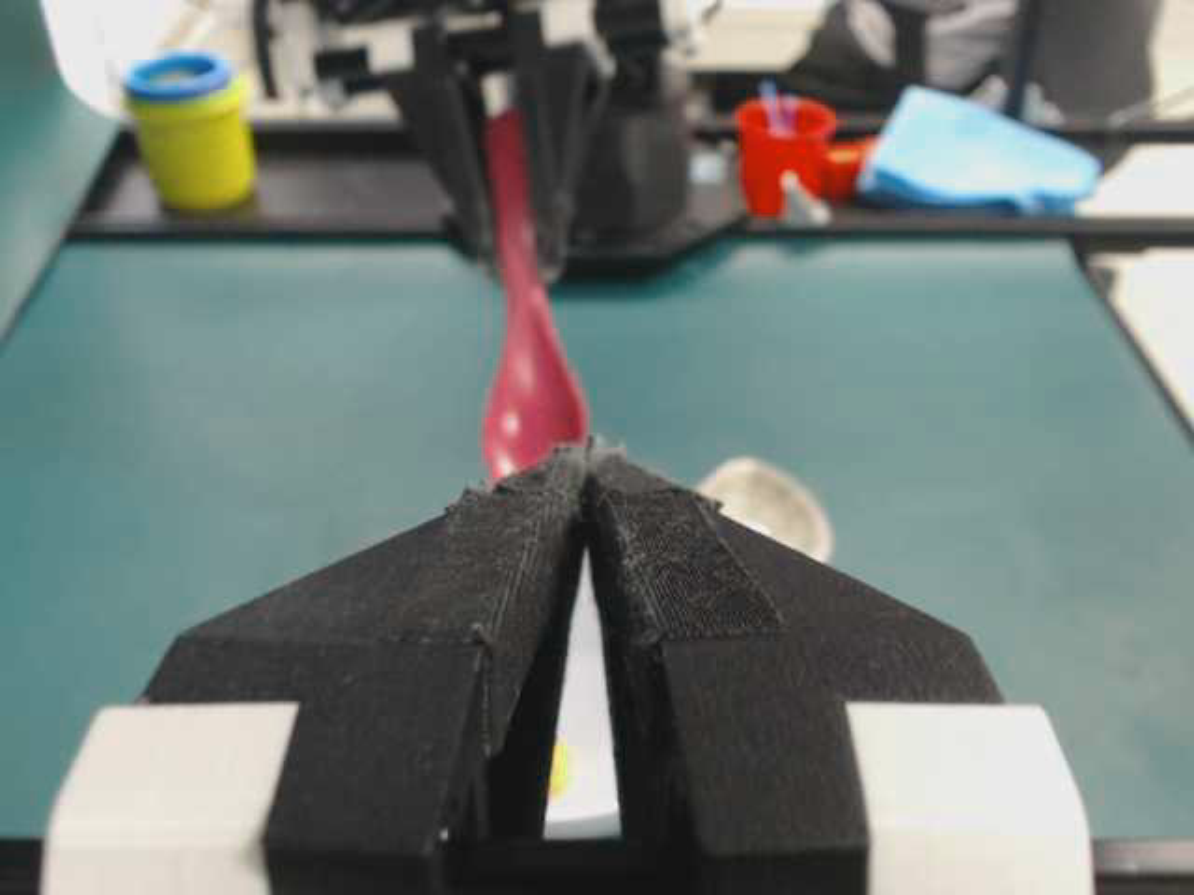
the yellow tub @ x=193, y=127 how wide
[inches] Roughly 2.9 in
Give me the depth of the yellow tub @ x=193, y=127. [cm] Roughly 77.8 cm
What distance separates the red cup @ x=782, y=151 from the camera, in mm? Roughly 806 mm
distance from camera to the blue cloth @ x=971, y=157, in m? Roughly 0.858 m
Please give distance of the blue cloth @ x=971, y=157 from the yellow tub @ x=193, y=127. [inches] Roughly 21.4 in
